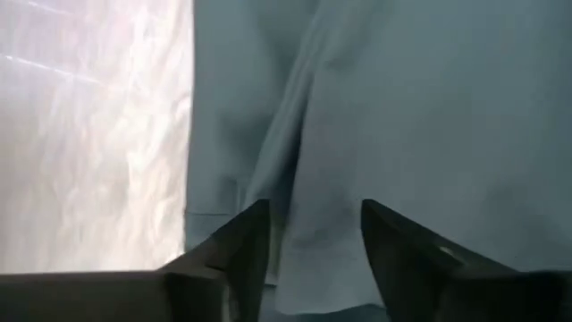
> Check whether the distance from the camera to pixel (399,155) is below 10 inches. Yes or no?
Yes
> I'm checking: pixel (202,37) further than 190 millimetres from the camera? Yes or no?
No
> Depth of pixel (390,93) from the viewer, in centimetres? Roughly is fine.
I'd say 14 centimetres.
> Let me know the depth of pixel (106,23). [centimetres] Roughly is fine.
13 centimetres or so.
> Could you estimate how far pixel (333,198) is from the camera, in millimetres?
Depth: 140 millimetres.
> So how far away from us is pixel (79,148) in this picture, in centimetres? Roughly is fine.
Roughly 14 centimetres.
